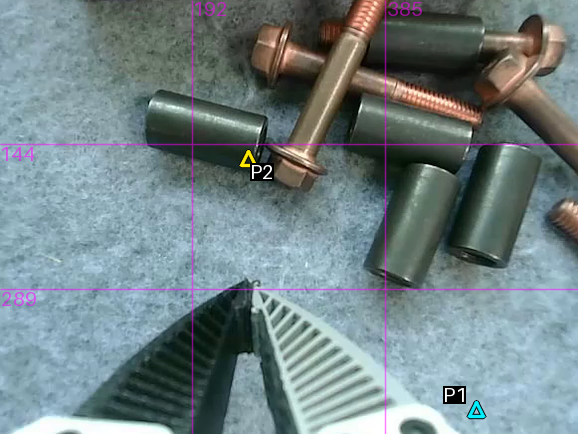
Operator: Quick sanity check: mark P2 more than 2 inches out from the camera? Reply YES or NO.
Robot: YES.
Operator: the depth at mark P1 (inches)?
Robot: 5.3 inches.
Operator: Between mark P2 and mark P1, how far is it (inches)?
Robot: 3.9 inches.
